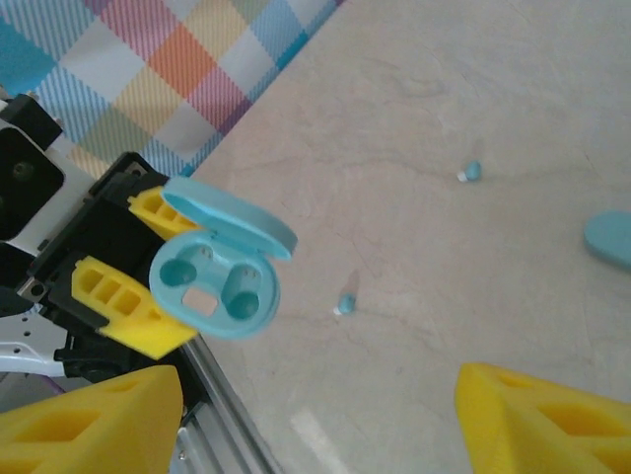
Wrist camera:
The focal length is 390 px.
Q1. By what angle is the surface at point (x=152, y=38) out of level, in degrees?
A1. ~90 degrees

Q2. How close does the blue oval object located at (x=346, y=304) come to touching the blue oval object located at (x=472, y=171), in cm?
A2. ~18.1 cm

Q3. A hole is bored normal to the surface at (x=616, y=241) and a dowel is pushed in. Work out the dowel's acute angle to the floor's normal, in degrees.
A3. ~2 degrees

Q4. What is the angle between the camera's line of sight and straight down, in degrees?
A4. ~39 degrees

